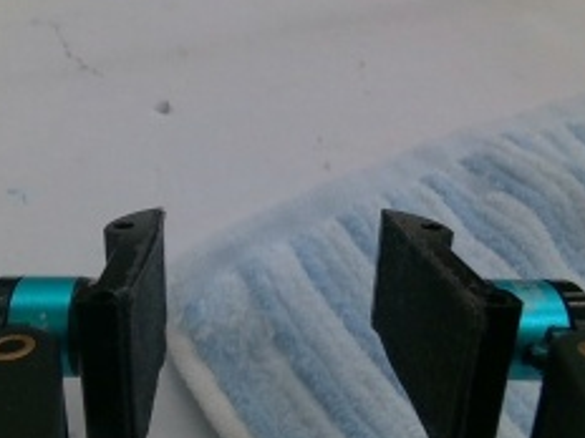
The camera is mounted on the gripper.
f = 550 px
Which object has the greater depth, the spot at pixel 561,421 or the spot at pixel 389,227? the spot at pixel 389,227
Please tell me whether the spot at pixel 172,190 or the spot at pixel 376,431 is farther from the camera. the spot at pixel 172,190
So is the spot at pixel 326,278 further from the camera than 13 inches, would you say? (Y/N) N
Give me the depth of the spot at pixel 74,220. ~5.9 inches
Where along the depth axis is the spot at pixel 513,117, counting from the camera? ~8.8 inches
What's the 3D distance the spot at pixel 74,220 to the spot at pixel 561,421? ~5.0 inches
